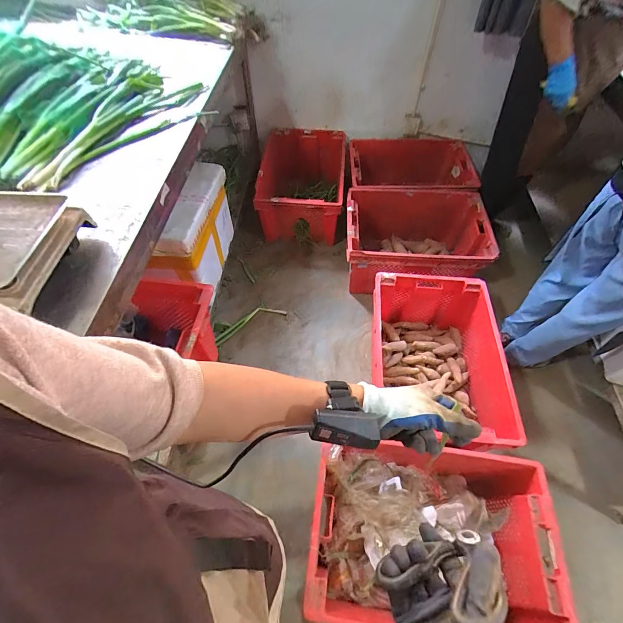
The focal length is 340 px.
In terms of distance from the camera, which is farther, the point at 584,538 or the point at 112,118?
the point at 584,538

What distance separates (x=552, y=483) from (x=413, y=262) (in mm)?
991

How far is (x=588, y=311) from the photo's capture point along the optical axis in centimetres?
111.0

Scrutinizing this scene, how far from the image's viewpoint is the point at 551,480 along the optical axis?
1.263 meters

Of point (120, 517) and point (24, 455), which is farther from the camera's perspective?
point (120, 517)

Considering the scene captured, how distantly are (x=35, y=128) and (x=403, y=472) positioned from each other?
1.494 meters

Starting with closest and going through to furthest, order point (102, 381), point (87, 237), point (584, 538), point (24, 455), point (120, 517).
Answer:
point (24, 455), point (120, 517), point (102, 381), point (87, 237), point (584, 538)

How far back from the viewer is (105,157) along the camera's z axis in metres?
0.978

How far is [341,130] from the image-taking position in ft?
7.156

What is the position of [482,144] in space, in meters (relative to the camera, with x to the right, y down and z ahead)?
(0.965, -0.945, 1.915)

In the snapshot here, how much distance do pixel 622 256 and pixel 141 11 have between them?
2.460 metres

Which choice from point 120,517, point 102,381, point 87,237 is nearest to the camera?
point 120,517

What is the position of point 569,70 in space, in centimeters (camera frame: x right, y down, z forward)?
(82.8, -77.3, 109.0)

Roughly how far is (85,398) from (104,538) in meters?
0.087

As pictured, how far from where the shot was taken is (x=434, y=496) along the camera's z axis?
111.8 cm

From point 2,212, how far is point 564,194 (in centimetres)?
216.2

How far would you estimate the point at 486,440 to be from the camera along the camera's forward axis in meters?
1.031

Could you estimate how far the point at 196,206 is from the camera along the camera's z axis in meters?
1.286

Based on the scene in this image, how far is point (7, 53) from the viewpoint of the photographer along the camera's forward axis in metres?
1.005

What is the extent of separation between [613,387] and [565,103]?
1.026 metres

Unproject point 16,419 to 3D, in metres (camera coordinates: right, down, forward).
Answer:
(-0.143, 0.052, 0.164)

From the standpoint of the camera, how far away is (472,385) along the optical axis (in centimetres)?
136.9

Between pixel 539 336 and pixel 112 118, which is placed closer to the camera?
pixel 112 118
